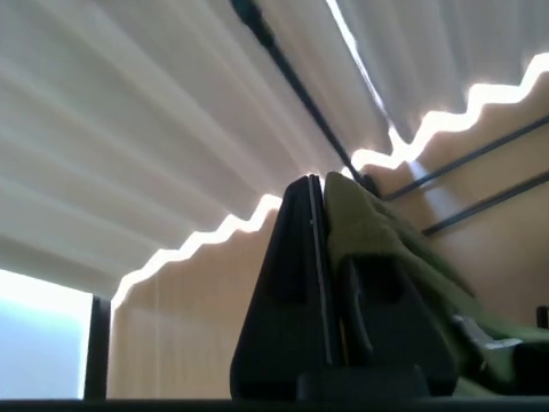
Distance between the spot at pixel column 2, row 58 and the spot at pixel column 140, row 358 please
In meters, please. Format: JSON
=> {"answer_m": 1.161}
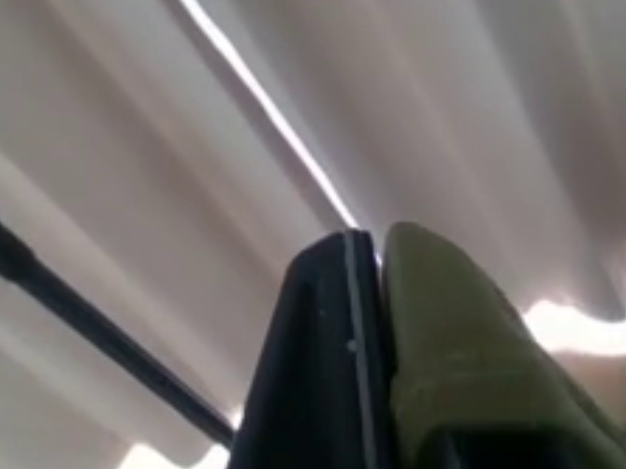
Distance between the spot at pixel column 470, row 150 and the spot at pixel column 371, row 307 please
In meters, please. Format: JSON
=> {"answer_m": 0.898}
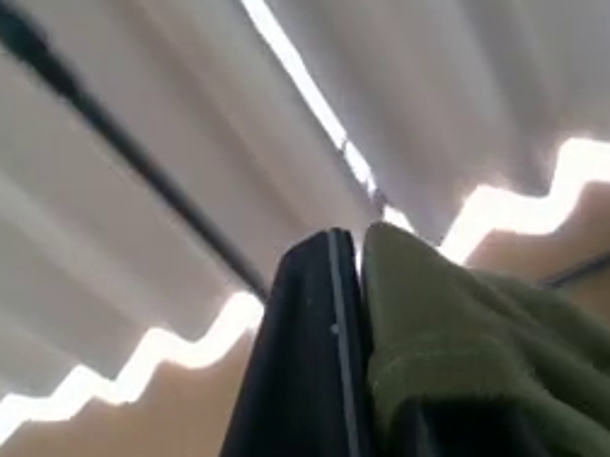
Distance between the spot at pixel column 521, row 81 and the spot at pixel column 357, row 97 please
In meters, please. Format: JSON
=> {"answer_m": 0.239}
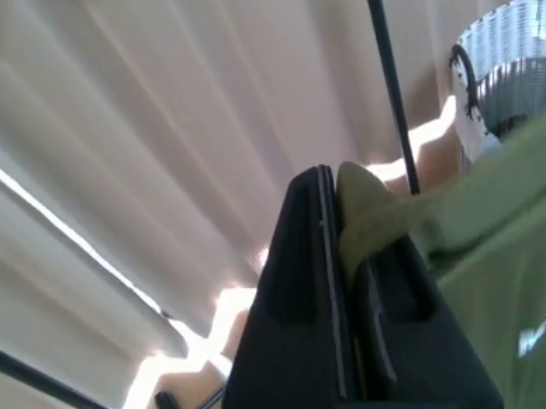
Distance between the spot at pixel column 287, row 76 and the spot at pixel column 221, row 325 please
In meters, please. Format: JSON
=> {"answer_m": 0.680}
